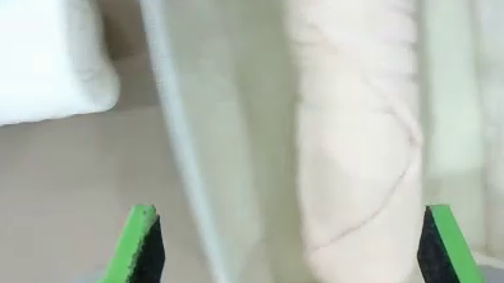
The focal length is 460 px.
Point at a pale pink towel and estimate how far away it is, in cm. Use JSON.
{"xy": [352, 17], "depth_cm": 24.3}
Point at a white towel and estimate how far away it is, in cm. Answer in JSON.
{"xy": [15, 58], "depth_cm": 23.3}
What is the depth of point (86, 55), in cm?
25.9
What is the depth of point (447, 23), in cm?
31.4
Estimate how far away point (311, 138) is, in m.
0.27
